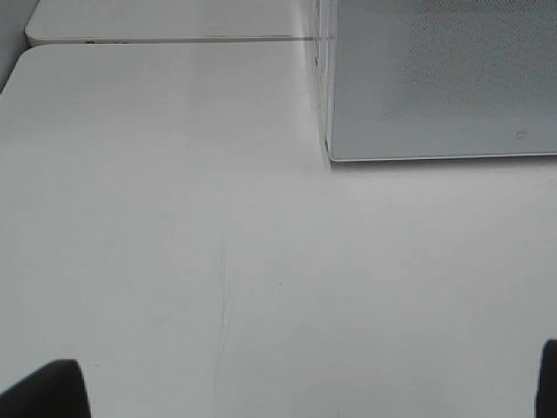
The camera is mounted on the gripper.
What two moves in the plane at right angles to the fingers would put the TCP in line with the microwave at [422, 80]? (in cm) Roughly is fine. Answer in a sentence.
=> The lateral and vertical move bringing the gripper in line with the microwave at [422, 80] is 9 cm to the right and 4 cm up.
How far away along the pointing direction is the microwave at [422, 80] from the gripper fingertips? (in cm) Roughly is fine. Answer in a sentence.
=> The forward distance from the fingertips along the gripper's pointing direction to the microwave at [422, 80] is 38 cm.
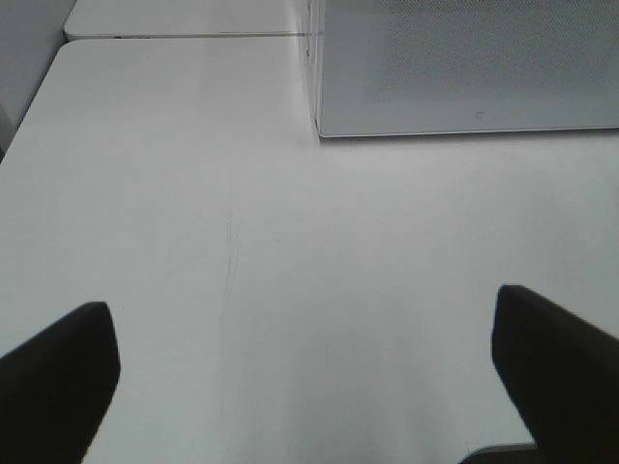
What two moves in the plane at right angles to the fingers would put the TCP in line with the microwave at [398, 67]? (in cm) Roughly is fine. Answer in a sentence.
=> The lateral and vertical move bringing the gripper in line with the microwave at [398, 67] is 9 cm to the right and 4 cm up.
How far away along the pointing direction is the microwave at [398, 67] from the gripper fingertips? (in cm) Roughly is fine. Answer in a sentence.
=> The forward distance from the fingertips along the gripper's pointing direction to the microwave at [398, 67] is 38 cm.
